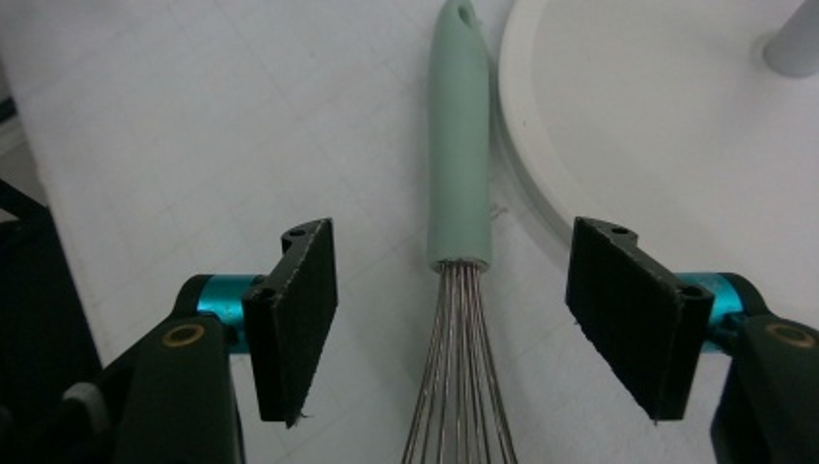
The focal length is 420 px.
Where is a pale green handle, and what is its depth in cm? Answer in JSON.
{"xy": [458, 240], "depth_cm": 13.1}
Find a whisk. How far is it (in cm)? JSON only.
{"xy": [458, 430], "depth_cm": 13.2}
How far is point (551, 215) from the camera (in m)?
0.147
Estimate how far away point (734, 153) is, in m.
0.136
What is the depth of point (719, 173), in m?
0.135
